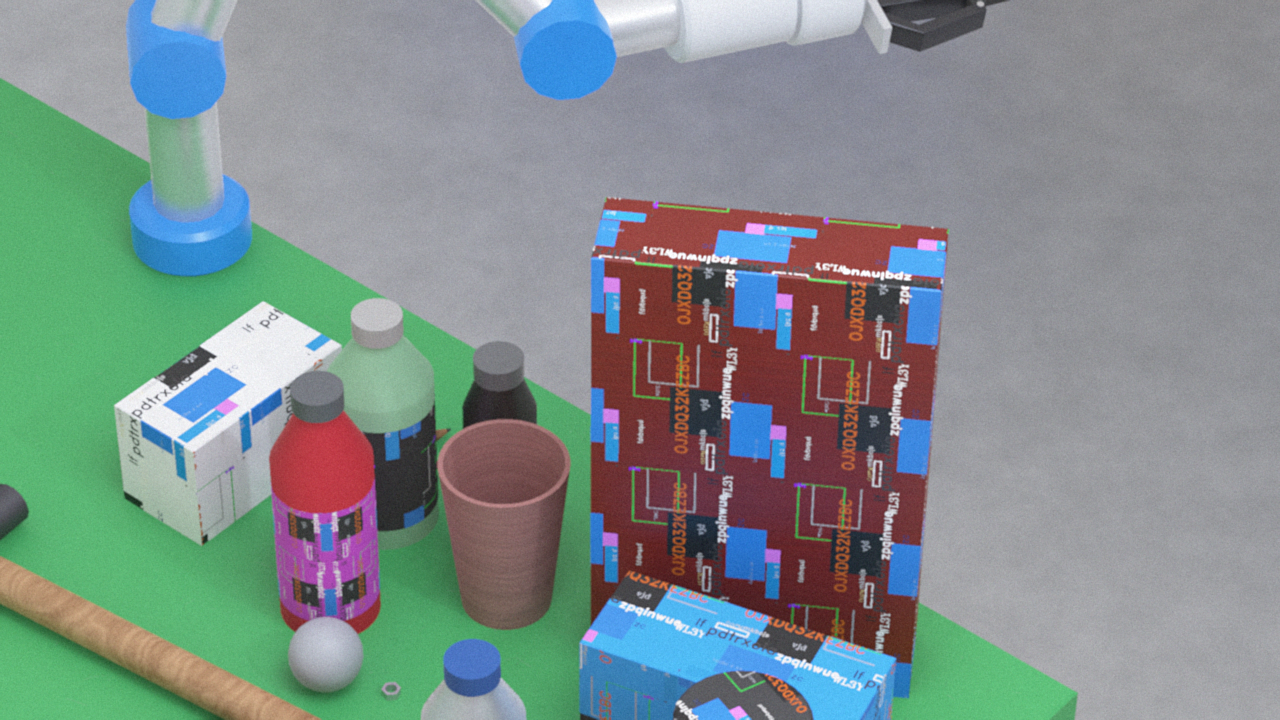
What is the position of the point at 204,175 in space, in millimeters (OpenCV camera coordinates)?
(-280, -119, 2340)

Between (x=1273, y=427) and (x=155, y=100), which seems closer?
(x=155, y=100)

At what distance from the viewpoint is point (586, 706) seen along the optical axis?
201.0cm

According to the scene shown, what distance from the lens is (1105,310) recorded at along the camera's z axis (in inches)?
137.24

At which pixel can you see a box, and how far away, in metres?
(766, 413), 1.959 metres

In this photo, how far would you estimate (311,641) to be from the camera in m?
2.057

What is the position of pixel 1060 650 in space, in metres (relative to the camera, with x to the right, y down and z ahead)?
(0.362, 0.250, 3.132)

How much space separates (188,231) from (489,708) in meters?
0.557

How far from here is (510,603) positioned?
6.908 feet

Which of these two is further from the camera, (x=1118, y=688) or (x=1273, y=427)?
(x=1273, y=427)

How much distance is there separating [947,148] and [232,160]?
0.721 metres

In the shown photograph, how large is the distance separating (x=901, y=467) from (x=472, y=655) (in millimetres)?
257

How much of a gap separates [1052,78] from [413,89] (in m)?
0.662

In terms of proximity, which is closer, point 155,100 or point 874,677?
point 874,677

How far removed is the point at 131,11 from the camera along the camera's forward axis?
230.5 centimetres

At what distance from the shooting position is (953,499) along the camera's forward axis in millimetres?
3278

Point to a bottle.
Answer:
(393, 419)

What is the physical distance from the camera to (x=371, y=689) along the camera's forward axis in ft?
6.839

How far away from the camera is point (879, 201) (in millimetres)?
3614
